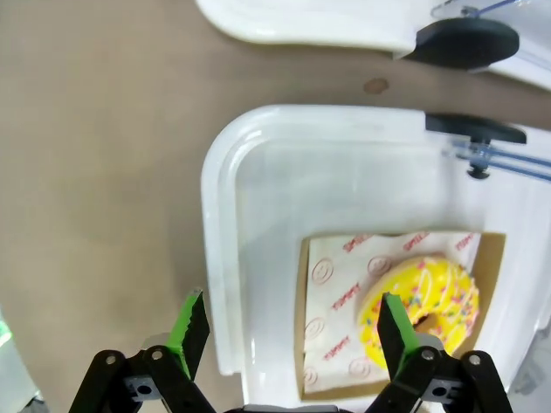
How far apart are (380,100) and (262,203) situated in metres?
0.099

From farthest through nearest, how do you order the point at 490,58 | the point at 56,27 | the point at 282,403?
the point at 282,403
the point at 56,27
the point at 490,58

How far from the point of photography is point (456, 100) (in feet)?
0.610

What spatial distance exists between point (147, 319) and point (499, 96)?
32.1 centimetres

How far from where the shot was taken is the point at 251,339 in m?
0.217

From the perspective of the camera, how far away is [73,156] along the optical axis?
19.4 cm

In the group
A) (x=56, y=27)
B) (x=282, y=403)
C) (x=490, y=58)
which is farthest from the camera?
(x=282, y=403)

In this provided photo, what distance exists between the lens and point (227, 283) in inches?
7.52

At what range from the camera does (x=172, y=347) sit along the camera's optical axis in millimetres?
106

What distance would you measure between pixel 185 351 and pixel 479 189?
214 millimetres

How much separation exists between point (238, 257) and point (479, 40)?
0.183 meters

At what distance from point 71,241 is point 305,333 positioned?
0.193 meters

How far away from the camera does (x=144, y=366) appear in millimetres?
97

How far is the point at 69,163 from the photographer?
0.639 feet

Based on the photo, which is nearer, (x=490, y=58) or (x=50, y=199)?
(x=490, y=58)

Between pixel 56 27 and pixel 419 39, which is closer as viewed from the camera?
pixel 419 39

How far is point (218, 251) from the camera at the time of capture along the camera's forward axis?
184mm

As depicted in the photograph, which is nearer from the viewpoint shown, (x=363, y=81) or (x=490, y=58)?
(x=490, y=58)

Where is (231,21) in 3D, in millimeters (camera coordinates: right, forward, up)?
(-24, 150, 100)

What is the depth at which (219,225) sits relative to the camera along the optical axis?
0.596 feet

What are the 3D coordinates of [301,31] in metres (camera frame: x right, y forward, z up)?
(0.014, 0.152, 0.093)

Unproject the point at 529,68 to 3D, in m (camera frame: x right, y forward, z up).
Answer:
(0.177, 0.154, 0.098)

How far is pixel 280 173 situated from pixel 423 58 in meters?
0.116
